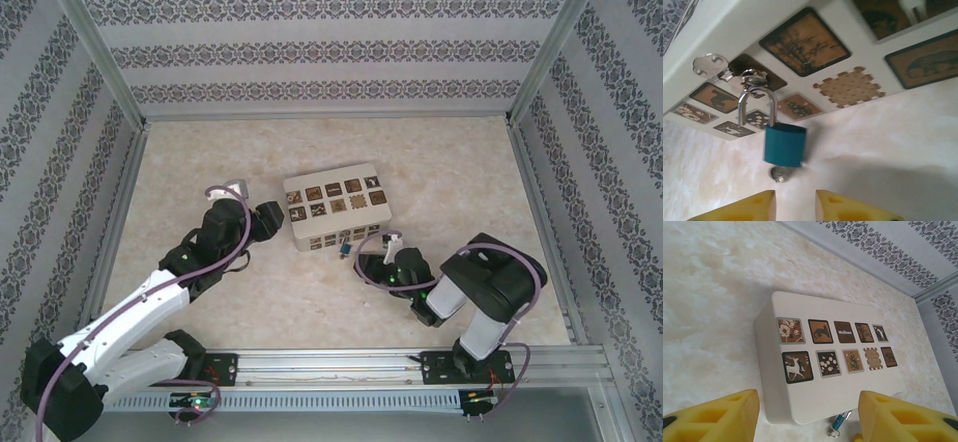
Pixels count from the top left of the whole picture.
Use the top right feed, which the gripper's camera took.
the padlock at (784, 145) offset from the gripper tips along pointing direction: 3.0 centimetres
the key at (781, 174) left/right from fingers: 1.0 centimetres left
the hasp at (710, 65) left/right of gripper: Left
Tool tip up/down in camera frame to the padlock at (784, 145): Up
